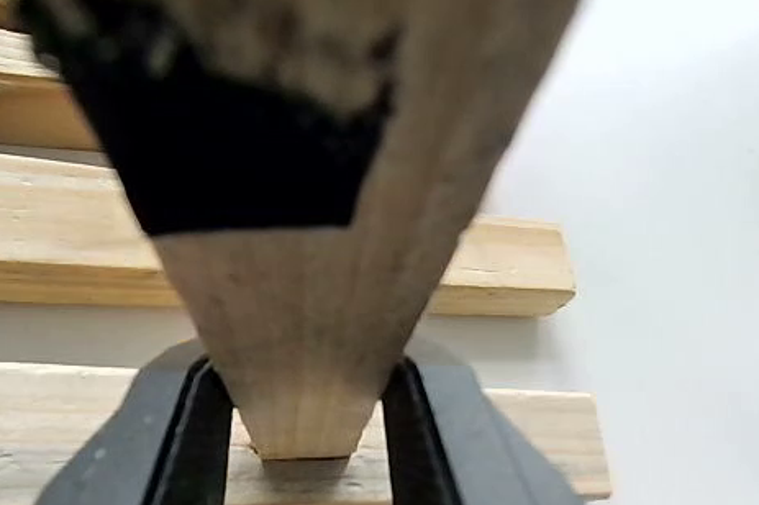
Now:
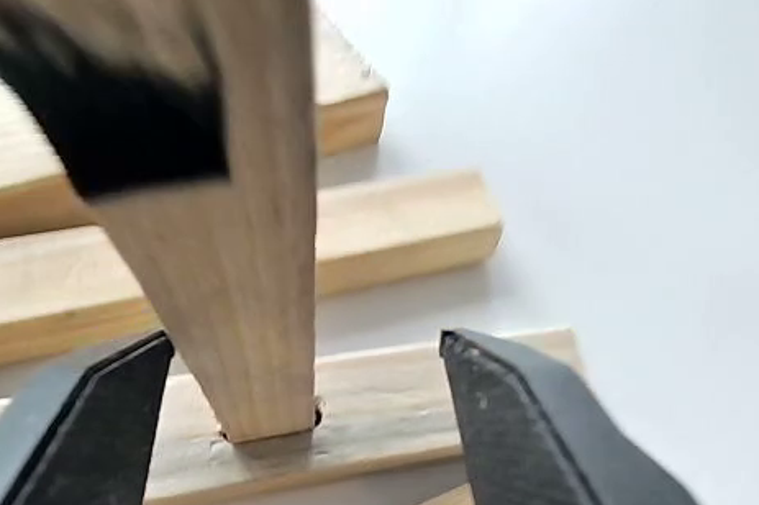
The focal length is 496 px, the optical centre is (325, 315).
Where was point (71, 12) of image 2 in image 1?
moved
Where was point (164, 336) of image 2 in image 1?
on the gripper
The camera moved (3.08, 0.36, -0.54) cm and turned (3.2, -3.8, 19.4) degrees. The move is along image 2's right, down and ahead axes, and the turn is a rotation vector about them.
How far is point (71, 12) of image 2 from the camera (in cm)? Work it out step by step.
Match in image 1: it moved, so can't triangulate
Estimated depth: about 3.7 cm
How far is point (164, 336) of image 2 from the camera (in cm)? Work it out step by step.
Match in image 1: it moves with the camera, so can't triangulate
Estimated depth: about 9.4 cm
